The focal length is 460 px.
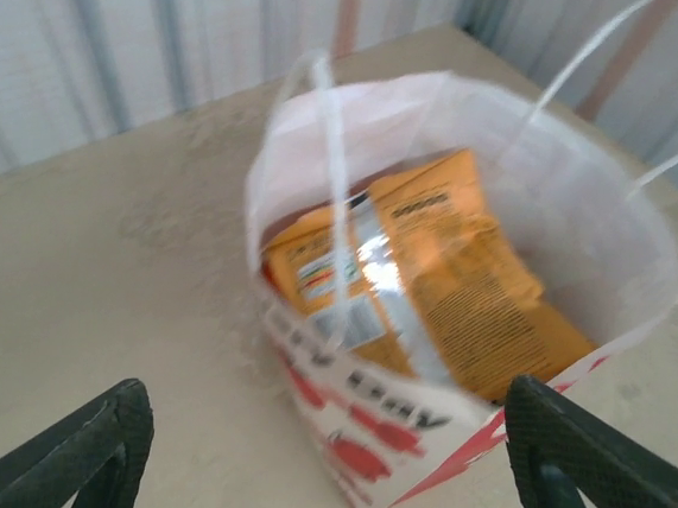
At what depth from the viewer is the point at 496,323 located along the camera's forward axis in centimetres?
26.2

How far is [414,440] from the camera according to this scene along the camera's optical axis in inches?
8.09

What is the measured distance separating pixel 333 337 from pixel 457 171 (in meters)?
0.131

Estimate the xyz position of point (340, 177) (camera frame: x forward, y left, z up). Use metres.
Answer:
(0.299, -0.001, 0.050)

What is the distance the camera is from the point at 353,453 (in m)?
0.275

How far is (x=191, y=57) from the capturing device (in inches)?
21.93

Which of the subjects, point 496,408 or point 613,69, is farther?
point 613,69

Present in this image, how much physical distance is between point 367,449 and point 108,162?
464 mm

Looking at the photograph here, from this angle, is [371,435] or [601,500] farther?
[371,435]

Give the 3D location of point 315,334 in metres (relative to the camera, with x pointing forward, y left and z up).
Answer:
(0.185, 0.010, -0.032)

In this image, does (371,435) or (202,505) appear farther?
(202,505)

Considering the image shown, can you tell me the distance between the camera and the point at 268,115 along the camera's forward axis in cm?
62.2

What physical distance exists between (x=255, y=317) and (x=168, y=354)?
0.089 meters

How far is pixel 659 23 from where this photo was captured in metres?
0.633

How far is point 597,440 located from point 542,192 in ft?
0.875

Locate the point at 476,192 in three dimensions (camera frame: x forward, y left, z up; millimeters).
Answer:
(300, -88, 39)

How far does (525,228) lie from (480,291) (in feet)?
0.298

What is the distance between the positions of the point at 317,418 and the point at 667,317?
45.5cm

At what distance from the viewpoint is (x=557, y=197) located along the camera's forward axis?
30.7cm

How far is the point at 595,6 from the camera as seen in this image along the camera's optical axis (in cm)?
68.3

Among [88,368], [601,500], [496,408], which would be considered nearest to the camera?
[601,500]

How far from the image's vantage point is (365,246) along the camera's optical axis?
295 mm

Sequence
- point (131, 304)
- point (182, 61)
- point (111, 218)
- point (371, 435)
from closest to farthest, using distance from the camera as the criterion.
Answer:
point (371, 435)
point (131, 304)
point (111, 218)
point (182, 61)
